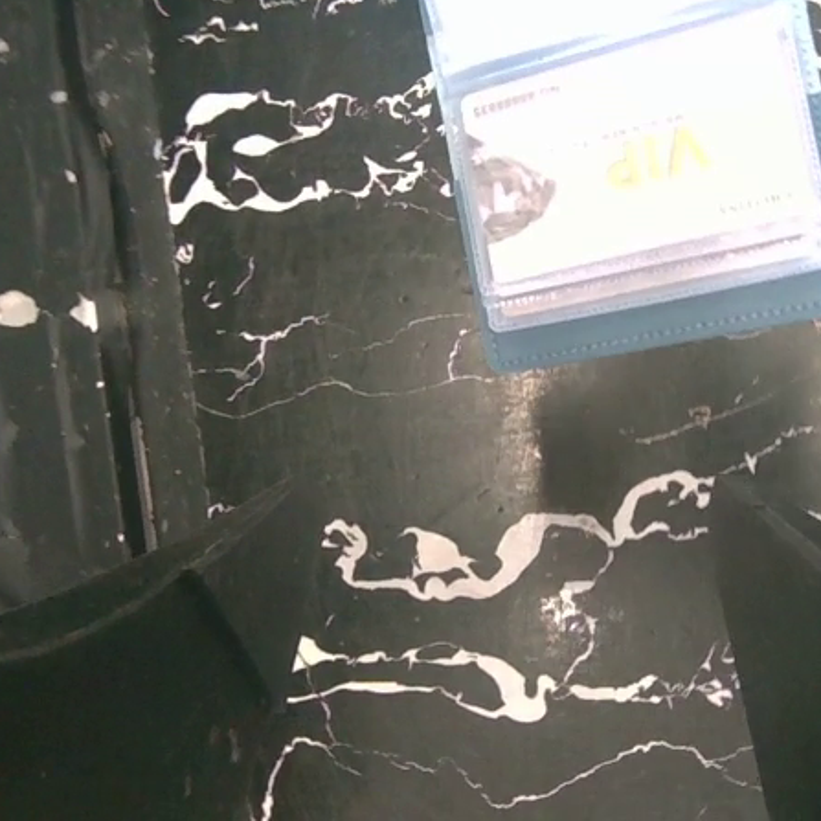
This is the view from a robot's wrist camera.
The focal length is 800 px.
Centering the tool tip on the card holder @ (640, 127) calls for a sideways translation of 3.4 centimetres right.
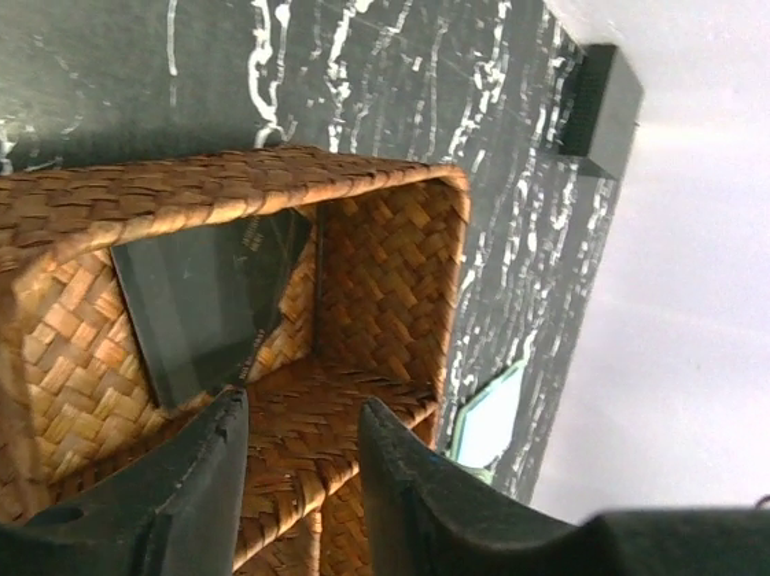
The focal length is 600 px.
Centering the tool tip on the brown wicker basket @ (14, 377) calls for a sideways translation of 5.2 centimetres left.
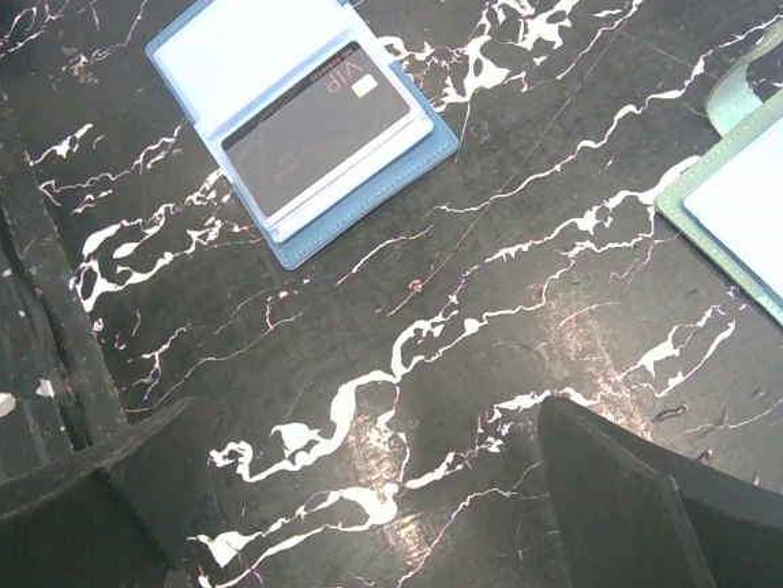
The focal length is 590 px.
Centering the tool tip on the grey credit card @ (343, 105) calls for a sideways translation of 1.4 centimetres left.
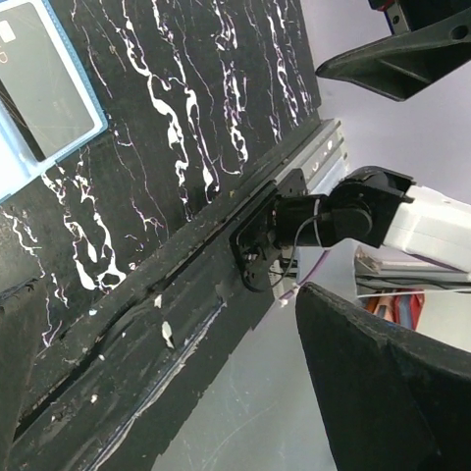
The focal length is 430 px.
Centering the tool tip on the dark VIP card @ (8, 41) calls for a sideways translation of 9.8 centimetres left.
